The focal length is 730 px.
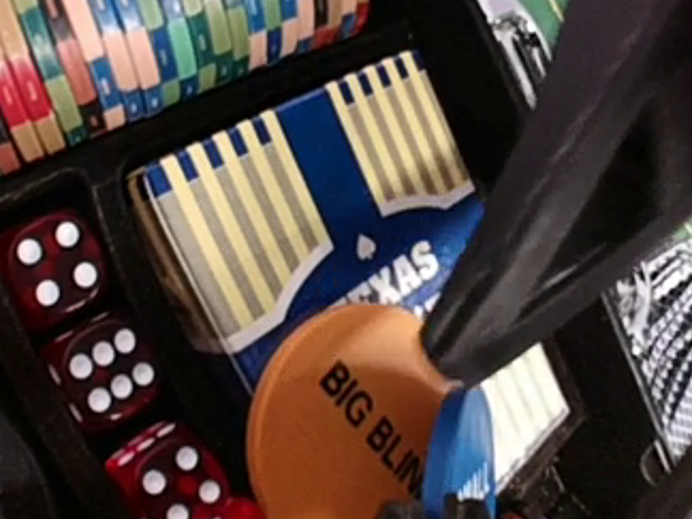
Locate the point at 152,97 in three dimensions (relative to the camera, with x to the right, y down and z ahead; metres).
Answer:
(-0.030, -0.025, 0.109)

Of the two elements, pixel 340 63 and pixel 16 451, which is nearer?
pixel 16 451

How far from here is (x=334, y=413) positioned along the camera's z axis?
12.1 cm

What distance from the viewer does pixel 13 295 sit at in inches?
4.13

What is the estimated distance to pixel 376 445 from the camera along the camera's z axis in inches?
4.89

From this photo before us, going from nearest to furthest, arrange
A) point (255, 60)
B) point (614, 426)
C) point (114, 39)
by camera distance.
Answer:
point (114, 39) < point (255, 60) < point (614, 426)

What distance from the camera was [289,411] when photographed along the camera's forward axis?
11.6 cm

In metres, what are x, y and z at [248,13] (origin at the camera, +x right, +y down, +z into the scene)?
(-0.016, -0.039, 0.112)

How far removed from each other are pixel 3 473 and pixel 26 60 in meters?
0.06

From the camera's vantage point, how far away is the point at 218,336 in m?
0.12

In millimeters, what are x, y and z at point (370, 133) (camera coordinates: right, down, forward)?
(5, -24, 136)

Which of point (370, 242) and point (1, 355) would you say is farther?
point (370, 242)

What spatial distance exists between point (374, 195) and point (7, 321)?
69 mm

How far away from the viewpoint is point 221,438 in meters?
0.12

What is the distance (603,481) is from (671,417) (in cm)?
3.2

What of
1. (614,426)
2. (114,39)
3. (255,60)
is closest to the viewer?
(114,39)

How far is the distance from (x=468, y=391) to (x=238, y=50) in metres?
0.07

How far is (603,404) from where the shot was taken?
0.537 ft

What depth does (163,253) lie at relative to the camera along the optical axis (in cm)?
11.5

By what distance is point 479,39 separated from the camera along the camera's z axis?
0.475ft

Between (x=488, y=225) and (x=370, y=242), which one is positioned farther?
(x=370, y=242)

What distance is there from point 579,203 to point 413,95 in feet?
0.16
